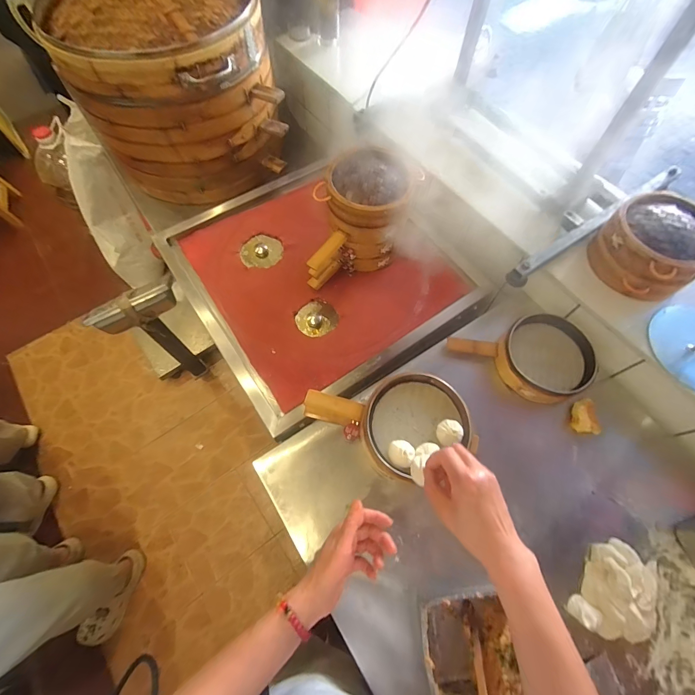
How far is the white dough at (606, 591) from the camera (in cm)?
57.1
